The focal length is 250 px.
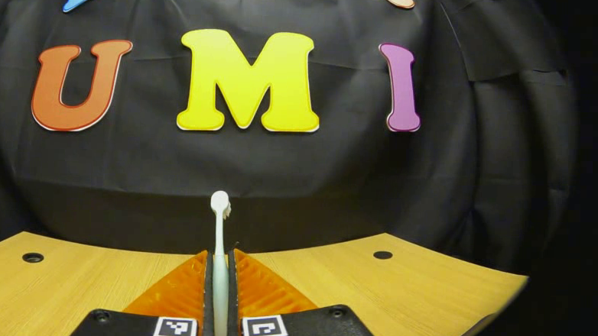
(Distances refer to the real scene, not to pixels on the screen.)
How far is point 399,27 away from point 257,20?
0.555 metres

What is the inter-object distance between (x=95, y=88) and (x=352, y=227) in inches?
30.67

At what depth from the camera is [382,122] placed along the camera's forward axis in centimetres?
67.4

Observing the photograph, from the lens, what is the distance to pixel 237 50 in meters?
0.528

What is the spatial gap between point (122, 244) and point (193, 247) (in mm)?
172

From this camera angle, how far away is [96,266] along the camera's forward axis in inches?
12.80

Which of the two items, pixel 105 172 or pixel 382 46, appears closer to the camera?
pixel 105 172

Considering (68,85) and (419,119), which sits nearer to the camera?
(68,85)

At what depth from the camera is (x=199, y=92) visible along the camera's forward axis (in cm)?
49.0

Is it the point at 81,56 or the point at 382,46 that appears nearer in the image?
the point at 81,56

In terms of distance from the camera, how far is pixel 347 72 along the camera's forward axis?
2.136 feet

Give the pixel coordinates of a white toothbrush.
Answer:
(220, 234)

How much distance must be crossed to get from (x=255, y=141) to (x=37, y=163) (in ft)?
1.778

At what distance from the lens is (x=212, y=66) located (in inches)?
19.73

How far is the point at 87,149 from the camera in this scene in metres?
0.383

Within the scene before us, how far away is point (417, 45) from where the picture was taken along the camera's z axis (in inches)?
28.37

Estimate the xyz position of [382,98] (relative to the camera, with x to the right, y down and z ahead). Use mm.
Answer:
(261, -219, 676)

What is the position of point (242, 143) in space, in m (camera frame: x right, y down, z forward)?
(-0.123, -0.062, 0.526)
